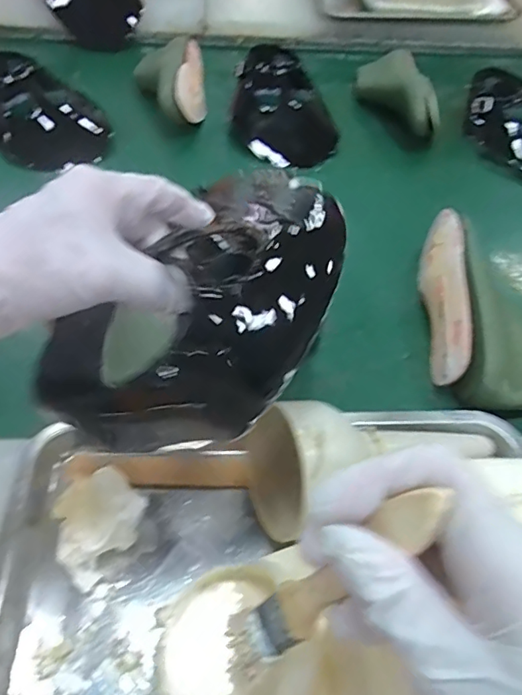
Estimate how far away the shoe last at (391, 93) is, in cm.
81.0
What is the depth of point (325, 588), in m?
0.20
